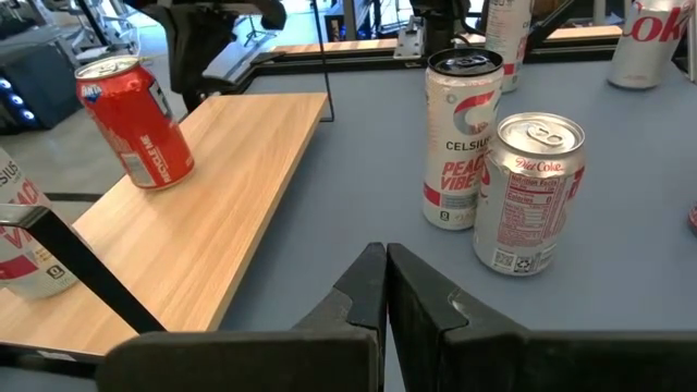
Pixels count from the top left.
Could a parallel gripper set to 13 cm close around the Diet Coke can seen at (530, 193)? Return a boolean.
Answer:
true
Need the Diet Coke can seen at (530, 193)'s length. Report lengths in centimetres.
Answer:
13.2 cm
